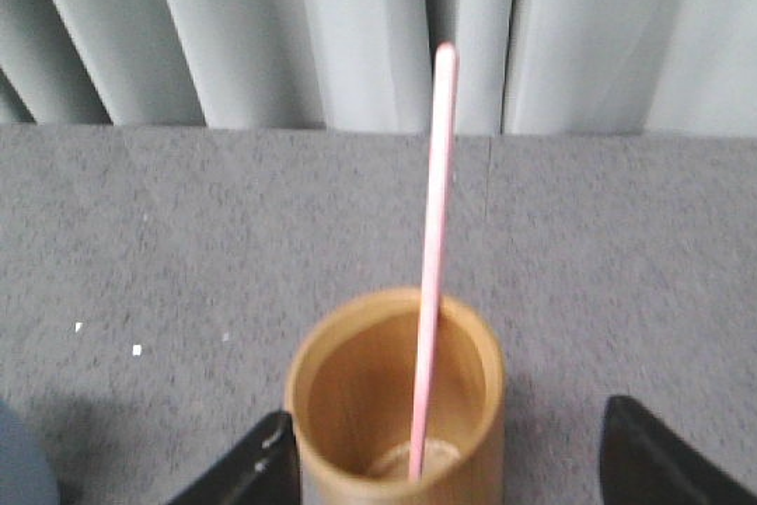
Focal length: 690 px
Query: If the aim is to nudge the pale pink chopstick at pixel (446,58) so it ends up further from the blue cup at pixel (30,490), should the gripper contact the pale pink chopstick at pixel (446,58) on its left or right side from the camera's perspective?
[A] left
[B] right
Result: [A]
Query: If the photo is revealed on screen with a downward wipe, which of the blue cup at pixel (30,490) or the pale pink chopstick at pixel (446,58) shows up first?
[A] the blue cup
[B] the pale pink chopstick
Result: [B]
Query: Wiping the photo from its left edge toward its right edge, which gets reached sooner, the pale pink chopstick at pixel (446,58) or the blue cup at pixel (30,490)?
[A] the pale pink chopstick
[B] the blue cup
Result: [B]
